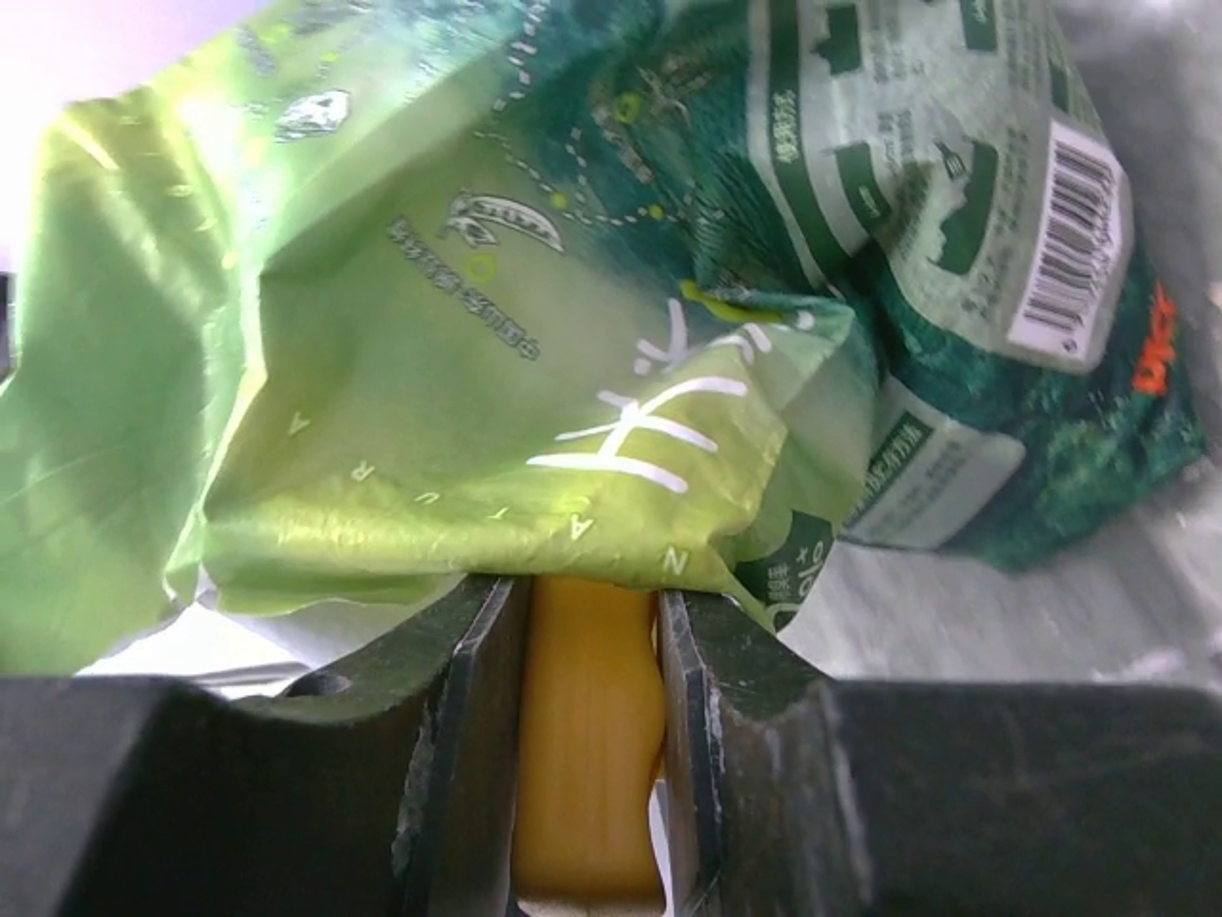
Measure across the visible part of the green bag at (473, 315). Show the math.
Physical size ≈ 19.6 cm
Opposite edges: (18, 345), (1149, 271)
Apparent size = √((1149 - 18)² + (345 - 271)²) = 1133 px
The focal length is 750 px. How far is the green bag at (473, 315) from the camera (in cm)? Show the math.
Depth = focal length · physical size / apparent size = 750 · 19.6 / 1133 = 13.0 cm
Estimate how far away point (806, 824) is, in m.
0.037
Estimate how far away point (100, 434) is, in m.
0.125
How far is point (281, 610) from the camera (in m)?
0.119
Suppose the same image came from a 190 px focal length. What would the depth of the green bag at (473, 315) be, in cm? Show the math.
Depth = focal length · physical size / apparent size = 190 · 19.6 / 1133 = 3.3 cm
